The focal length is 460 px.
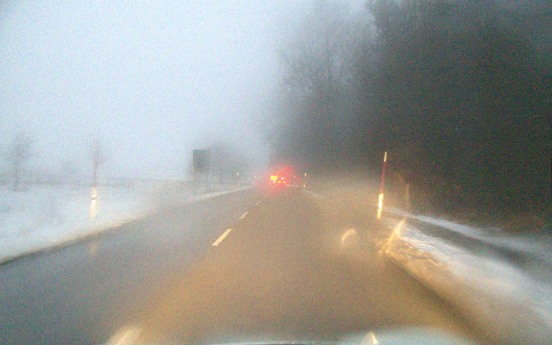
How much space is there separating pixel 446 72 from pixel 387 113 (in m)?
12.2

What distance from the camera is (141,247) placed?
9481 mm

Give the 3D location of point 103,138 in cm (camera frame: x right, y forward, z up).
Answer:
(-545, 1431, 92)

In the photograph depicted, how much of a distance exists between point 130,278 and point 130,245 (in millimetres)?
3220

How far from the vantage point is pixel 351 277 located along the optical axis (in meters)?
7.11

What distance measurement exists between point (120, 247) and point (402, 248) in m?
5.66

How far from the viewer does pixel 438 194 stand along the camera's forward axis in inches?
1059

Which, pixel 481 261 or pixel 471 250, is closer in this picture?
pixel 481 261

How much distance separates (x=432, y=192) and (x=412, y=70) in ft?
23.0

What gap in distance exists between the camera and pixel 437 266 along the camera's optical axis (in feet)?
24.0

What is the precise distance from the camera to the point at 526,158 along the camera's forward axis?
15.4m

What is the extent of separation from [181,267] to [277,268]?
5.04 ft

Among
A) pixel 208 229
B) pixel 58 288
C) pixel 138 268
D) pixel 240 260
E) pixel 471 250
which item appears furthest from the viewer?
pixel 208 229

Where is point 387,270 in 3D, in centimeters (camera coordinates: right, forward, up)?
(174, 757, -157)

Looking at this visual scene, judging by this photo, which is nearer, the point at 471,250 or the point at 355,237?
the point at 471,250

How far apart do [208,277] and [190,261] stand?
1140 millimetres

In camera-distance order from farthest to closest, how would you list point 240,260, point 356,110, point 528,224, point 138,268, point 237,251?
1. point 356,110
2. point 528,224
3. point 237,251
4. point 240,260
5. point 138,268

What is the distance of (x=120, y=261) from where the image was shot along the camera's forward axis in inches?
321

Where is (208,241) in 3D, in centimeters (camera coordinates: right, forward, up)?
(-158, 1019, -151)

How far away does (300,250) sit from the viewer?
9.41 m

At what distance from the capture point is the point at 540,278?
753 cm

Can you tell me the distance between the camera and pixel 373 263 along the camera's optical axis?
817 centimetres
